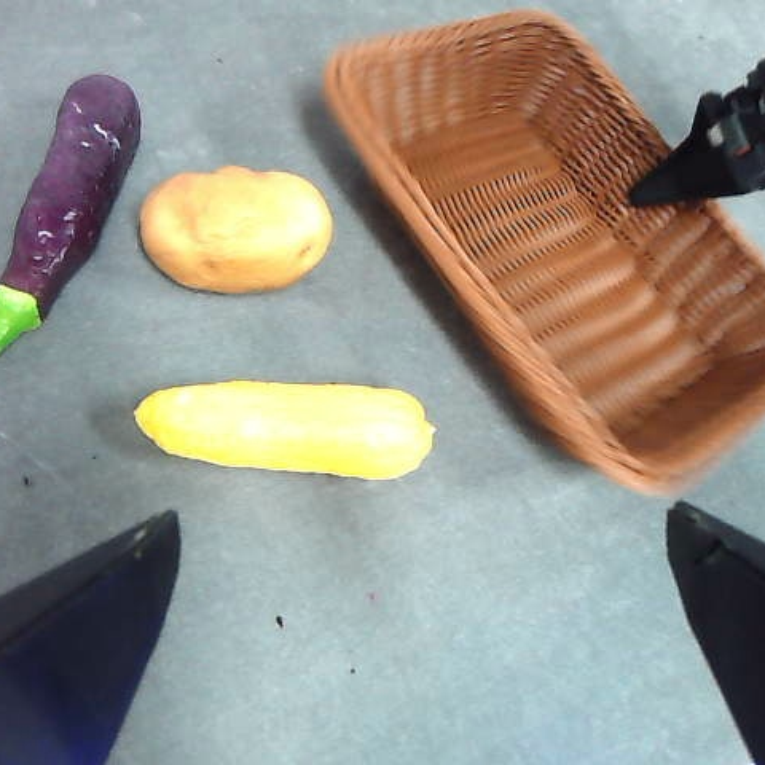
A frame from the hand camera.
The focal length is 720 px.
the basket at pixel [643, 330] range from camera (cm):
45.6
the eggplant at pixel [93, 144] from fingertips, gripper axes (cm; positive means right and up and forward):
[-16.6, 5.7, 26.7]
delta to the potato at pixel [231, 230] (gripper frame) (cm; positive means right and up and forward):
[-9.3, 1.9, 23.5]
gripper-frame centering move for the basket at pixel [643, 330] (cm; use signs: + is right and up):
[13.6, -5.7]
